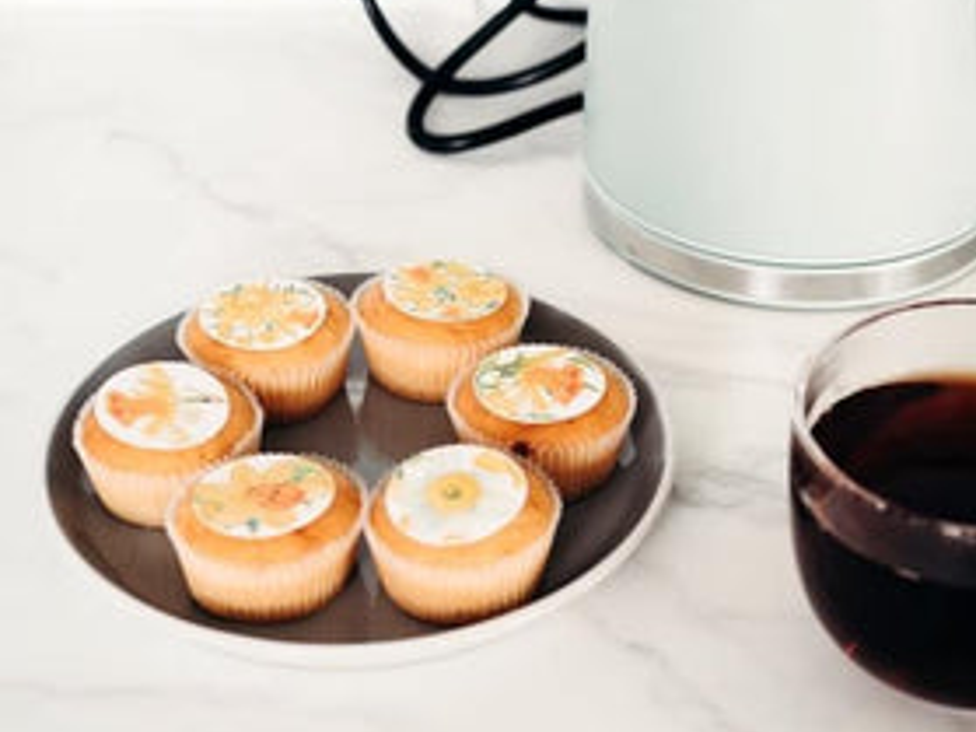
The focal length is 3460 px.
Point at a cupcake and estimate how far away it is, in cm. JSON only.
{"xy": [267, 534], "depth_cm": 104.1}
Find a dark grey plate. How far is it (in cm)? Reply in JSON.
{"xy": [369, 450], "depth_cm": 113.5}
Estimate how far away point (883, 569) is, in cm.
99.6
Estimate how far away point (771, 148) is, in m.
1.175
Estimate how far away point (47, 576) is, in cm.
107.5
